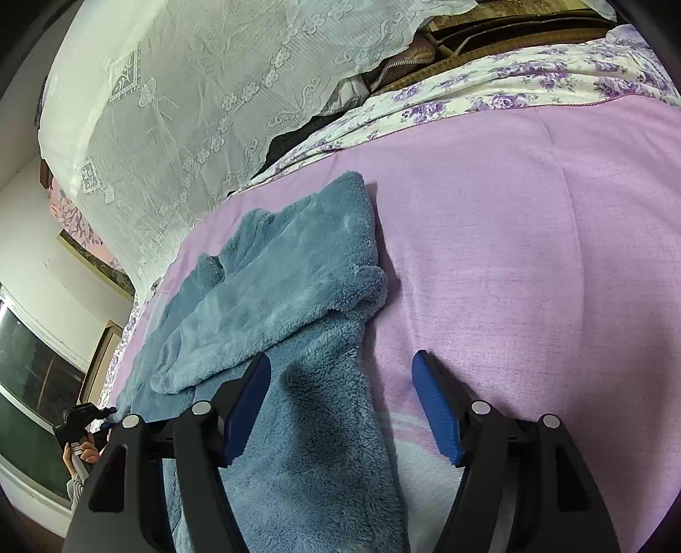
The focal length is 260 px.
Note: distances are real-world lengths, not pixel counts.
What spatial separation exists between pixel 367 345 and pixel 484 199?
0.109m

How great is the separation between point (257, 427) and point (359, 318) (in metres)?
0.083

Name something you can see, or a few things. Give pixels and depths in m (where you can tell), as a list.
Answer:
- blanket (531, 255): 0.097 m
- window (30, 383)
- floral sheet (510, 81)

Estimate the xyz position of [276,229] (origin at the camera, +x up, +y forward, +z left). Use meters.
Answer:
(0.066, 0.280, 0.074)

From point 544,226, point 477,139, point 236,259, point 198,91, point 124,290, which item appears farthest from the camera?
point 124,290

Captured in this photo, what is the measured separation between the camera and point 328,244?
0.181 metres

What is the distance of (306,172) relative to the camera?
0.346m

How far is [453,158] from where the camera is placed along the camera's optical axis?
0.171 meters

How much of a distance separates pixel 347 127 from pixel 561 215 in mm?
315

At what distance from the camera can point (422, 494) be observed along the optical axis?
0.070 meters

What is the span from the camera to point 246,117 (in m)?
0.495

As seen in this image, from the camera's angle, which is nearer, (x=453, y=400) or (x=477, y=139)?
(x=453, y=400)

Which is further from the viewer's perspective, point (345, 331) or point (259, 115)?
point (259, 115)

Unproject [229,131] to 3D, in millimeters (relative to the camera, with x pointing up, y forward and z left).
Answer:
(393, 521, 282)

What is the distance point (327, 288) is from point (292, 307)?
2.9 cm

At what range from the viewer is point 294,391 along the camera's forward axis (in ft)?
0.406

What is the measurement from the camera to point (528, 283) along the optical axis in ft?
0.303

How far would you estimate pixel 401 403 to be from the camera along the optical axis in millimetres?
99
